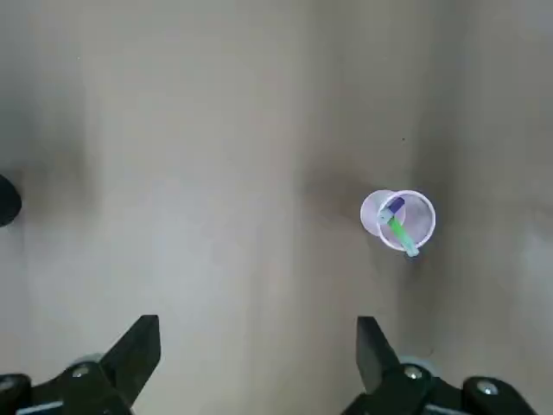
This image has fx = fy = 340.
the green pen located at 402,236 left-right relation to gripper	right
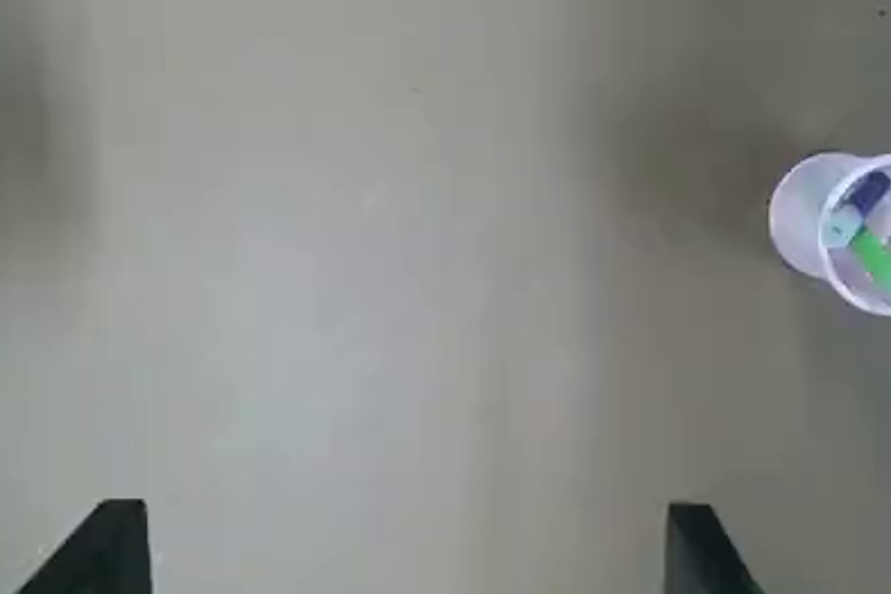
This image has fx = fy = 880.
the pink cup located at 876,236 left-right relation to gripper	right
